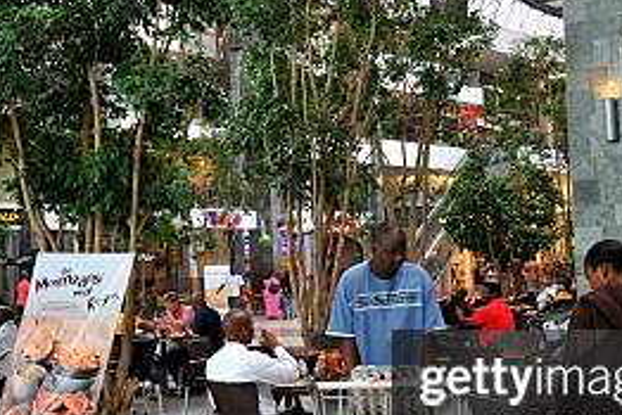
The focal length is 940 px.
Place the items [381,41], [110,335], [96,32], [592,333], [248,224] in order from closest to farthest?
1. [592,333]
2. [110,335]
3. [96,32]
4. [381,41]
5. [248,224]

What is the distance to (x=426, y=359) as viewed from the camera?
4215 millimetres

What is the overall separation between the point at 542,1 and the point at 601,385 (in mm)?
46086

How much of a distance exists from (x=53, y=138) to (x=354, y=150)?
476 cm

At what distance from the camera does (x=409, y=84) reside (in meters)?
12.1

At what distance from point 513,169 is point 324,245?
8134mm

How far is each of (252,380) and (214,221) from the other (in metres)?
19.0

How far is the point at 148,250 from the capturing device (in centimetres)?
791

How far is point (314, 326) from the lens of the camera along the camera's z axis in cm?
1124

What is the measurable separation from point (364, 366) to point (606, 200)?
5.20 m

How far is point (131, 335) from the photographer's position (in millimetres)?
7136

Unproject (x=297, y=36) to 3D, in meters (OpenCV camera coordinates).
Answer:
(-0.16, -1.97, 10.95)

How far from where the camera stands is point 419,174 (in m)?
12.9

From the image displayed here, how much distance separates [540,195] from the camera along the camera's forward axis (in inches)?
731

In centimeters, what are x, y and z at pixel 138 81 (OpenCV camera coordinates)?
(-122, -88, 661)

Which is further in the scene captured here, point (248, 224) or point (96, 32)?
point (248, 224)

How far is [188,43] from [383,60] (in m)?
4.57

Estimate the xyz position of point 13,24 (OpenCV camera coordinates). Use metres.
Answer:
(-2.06, -1.26, 6.43)

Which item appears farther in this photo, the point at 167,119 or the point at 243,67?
the point at 243,67

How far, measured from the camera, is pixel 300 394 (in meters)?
5.78

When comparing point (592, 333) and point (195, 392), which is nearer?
point (592, 333)

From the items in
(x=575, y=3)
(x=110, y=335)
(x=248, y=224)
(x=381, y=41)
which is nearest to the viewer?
(x=110, y=335)

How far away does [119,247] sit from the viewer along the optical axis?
23.7 feet
